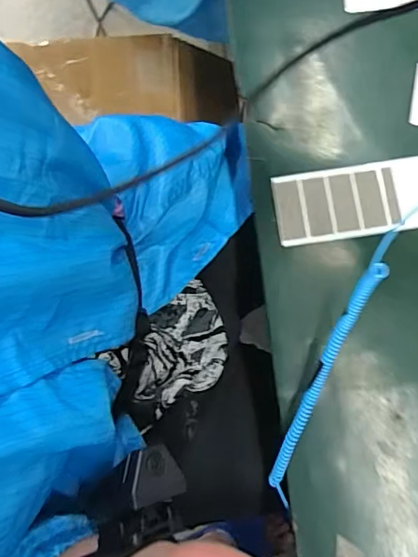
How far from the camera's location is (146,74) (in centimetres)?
97.5

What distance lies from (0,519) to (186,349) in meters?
0.23

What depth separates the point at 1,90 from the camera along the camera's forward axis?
9.72 inches

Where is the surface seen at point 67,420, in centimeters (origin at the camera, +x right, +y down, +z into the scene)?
(-7.0, 7.1, 26.6)

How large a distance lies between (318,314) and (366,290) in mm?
94

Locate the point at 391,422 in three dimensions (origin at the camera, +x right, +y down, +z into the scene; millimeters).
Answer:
(134, 104, 346)

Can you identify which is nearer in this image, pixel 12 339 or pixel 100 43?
pixel 12 339

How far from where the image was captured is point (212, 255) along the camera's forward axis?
48.7 centimetres

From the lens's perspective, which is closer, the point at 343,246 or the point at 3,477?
the point at 3,477

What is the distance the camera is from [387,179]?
1.244 ft

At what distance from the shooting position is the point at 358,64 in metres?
0.40

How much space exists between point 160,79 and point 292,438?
83.0cm

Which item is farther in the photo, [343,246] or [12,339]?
[343,246]

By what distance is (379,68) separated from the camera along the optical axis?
1.295 ft

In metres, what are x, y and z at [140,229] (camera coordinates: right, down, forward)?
(-0.058, -0.046, 0.452)

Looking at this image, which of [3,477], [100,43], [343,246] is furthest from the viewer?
[100,43]

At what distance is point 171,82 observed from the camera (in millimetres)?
979

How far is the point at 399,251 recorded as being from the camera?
1.195 feet

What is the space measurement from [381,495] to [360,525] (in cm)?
2.5

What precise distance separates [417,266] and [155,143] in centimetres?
26.9

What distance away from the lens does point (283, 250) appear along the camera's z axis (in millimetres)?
382

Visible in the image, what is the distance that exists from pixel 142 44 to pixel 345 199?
72.8 centimetres

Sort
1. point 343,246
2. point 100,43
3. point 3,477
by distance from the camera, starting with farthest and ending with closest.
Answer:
1. point 100,43
2. point 343,246
3. point 3,477
